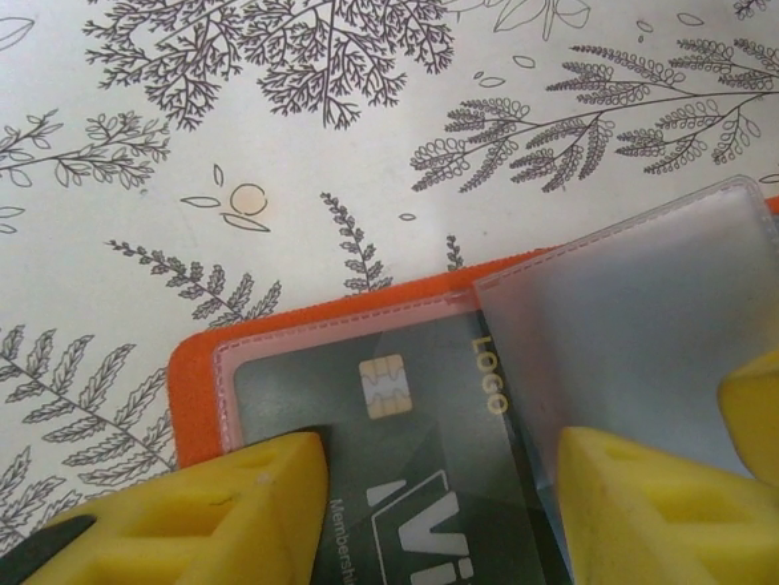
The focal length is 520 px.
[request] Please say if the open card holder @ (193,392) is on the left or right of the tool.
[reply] left
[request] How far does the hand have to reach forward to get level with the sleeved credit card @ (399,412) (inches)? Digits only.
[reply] 0.3
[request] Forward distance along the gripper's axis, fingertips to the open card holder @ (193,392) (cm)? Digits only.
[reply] 0.7
